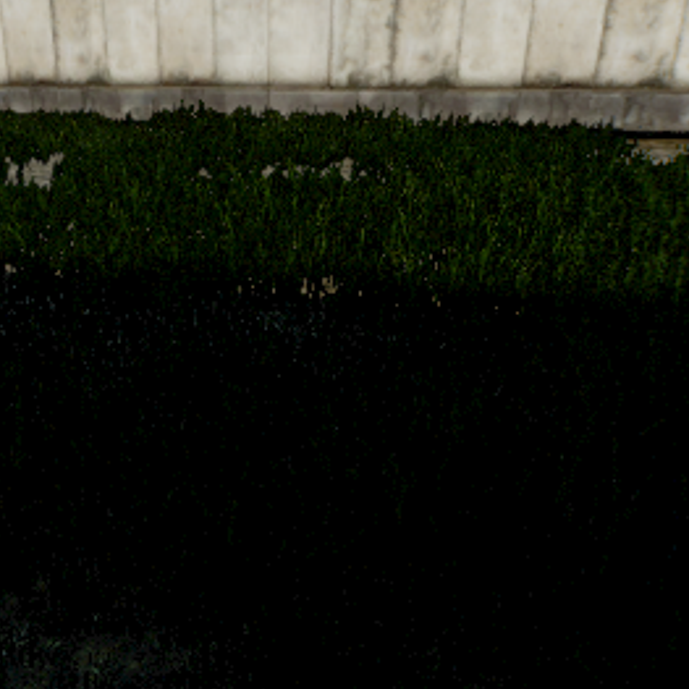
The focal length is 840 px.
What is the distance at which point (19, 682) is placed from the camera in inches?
118

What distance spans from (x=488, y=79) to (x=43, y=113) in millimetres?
9278

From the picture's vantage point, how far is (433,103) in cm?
1743

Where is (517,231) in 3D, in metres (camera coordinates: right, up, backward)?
(1.62, 1.05, -8.80)

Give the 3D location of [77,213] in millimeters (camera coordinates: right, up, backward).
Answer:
(-3044, 1465, -9355)

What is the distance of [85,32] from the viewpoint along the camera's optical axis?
18.2 metres

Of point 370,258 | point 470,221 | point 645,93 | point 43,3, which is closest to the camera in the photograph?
point 370,258

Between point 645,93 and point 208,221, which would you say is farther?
point 645,93

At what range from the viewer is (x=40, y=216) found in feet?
32.2

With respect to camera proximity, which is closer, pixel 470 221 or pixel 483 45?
pixel 470 221

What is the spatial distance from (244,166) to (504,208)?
4737 mm

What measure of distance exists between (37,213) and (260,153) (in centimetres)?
511

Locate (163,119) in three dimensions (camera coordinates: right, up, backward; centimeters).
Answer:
(-388, 466, -1788)

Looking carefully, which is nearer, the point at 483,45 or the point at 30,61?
the point at 483,45

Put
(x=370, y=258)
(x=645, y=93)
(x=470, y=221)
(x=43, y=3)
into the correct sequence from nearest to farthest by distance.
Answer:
(x=370, y=258) < (x=470, y=221) < (x=645, y=93) < (x=43, y=3)

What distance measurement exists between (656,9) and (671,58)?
884 mm

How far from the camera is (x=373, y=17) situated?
1716cm

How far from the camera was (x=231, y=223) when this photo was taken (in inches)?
354

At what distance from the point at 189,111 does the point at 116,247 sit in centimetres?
987

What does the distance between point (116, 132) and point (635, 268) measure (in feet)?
36.6

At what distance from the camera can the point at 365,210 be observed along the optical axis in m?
9.70

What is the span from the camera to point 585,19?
1658 centimetres

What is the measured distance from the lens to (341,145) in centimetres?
1486
